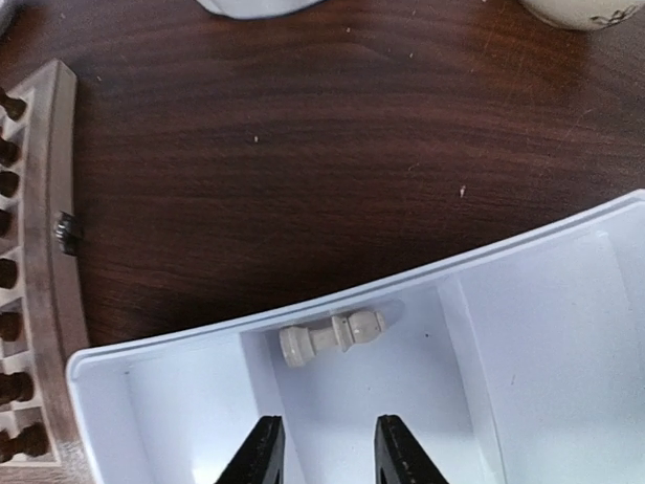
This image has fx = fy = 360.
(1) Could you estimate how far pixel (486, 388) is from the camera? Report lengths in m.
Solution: 0.135 metres
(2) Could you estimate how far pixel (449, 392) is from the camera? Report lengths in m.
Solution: 0.136 metres
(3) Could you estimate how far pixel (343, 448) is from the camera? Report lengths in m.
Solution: 0.135 metres
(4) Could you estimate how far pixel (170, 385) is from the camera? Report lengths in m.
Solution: 0.149 metres
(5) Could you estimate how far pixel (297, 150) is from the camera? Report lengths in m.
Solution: 0.174 metres
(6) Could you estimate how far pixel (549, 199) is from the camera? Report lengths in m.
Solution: 0.155 metres
